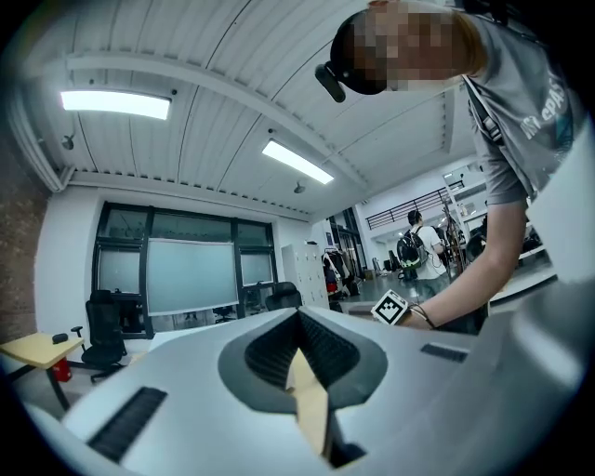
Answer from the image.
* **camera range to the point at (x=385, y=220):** 5.23m
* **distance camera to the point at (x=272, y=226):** 3.55m
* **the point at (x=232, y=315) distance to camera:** 2.44m
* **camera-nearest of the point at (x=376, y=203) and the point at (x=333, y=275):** the point at (x=333, y=275)
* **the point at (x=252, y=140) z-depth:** 1.60m
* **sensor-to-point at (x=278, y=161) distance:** 2.06m
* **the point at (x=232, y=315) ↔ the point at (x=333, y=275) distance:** 2.75m
